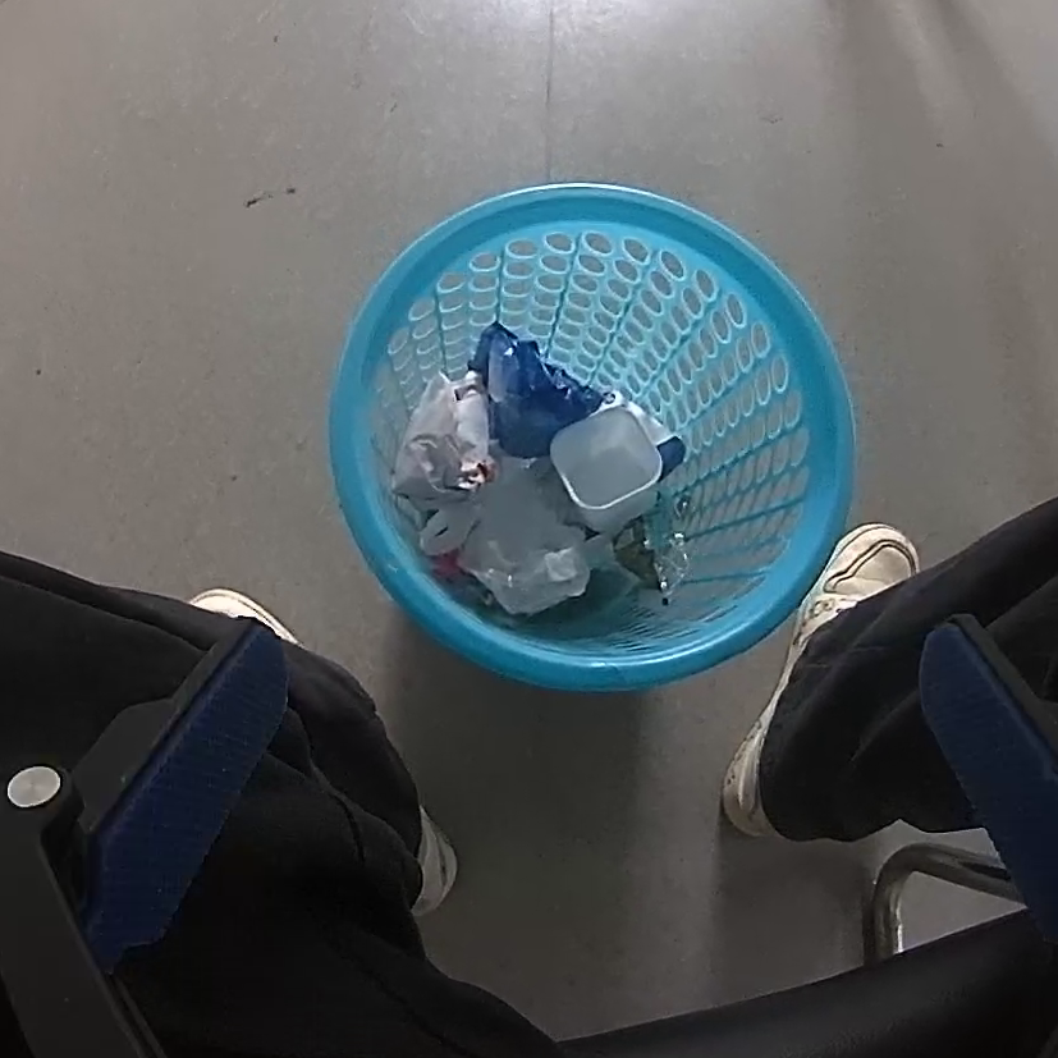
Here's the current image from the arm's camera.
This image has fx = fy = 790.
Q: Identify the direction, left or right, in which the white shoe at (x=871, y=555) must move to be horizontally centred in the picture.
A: left
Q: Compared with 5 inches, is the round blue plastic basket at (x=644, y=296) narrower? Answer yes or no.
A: no
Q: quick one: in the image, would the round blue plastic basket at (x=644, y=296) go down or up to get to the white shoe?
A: down
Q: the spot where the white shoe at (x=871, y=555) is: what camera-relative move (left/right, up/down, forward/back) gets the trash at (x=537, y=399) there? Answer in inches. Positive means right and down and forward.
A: (+10.3, +5.0, +5.2)
